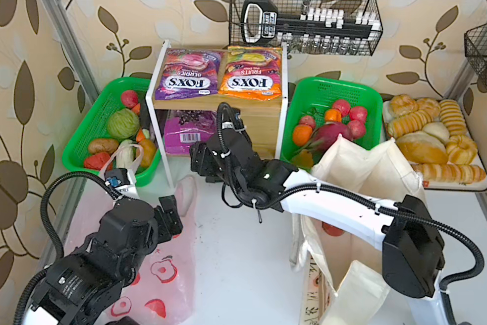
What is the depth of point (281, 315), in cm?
81.1
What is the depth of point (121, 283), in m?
0.485
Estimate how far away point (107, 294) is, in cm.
46.6
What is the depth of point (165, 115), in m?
0.887
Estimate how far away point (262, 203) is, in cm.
61.0
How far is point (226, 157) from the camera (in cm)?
61.3
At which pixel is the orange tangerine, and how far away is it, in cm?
(302, 132), 107.5 cm
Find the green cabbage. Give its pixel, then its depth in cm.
(124, 124), 105.8 cm
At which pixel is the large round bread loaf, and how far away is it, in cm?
(420, 146), 104.4 cm
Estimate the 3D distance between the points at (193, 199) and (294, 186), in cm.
46.5
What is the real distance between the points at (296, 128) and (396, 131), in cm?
31.0
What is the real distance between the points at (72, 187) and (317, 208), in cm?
81.9
